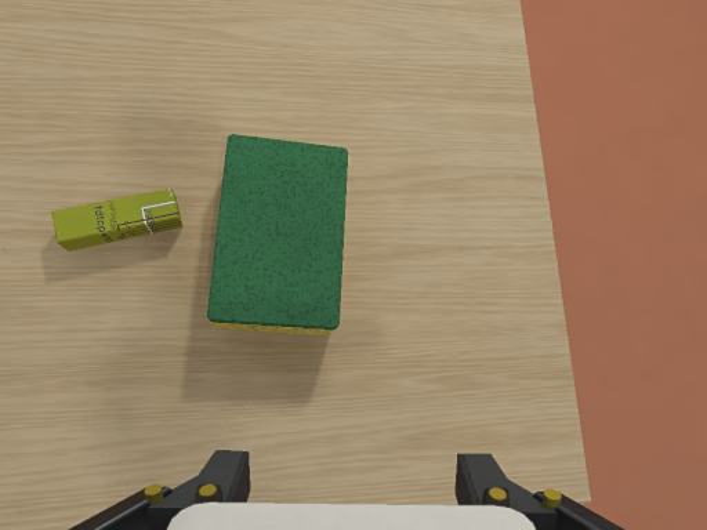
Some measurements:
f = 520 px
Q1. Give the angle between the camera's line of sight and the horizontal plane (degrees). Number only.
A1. 73

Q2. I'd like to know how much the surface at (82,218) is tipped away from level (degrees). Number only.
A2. 0

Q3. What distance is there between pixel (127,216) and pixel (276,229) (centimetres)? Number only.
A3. 8.5

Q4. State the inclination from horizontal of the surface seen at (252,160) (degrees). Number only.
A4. 0

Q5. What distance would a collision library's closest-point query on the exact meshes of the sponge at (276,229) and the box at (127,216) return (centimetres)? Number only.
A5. 2.3

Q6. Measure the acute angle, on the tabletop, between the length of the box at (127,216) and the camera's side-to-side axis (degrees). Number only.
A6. 16

